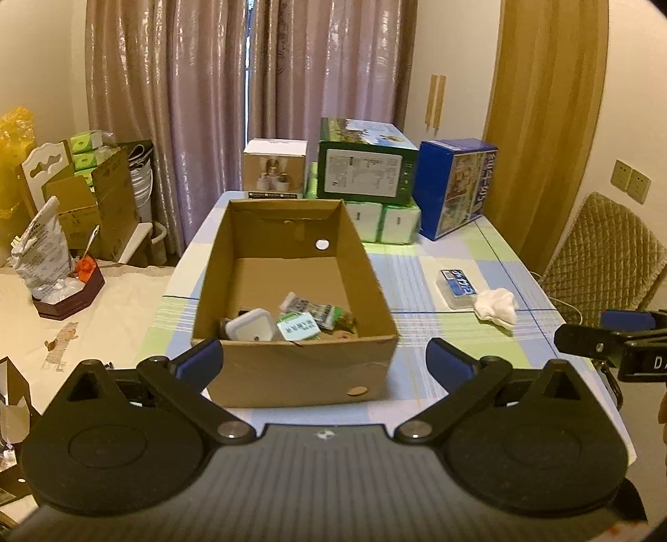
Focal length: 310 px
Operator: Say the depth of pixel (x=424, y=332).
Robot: Roughly 48.7 cm.
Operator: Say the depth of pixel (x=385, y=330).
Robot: Roughly 33.9 cm.
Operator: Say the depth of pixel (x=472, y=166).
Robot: Roughly 67.7 cm.
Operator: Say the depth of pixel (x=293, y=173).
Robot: Roughly 63.4 cm.
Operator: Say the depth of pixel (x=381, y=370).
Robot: Roughly 33.3 cm.
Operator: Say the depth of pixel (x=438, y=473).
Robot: Roughly 4.5 cm.
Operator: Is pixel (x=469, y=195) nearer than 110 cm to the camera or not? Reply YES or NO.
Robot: YES.
